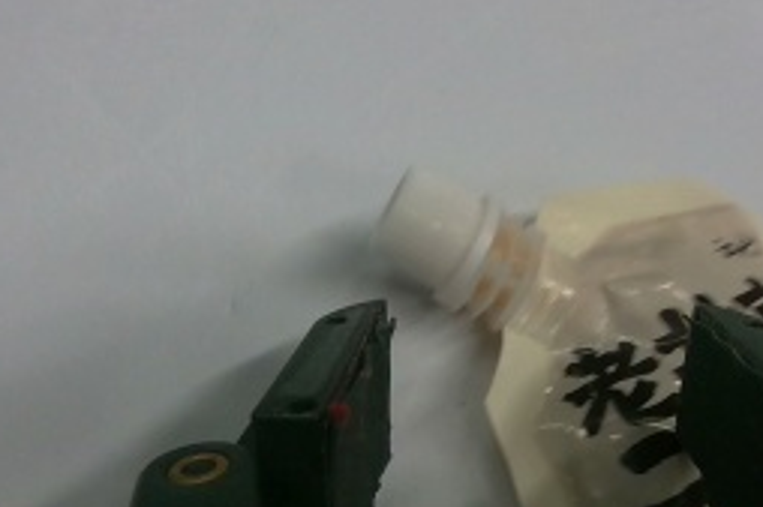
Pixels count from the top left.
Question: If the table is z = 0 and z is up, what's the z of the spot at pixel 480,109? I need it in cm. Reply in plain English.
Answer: Its height is 0 cm.

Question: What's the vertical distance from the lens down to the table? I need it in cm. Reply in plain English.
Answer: The camera is at 10 cm.

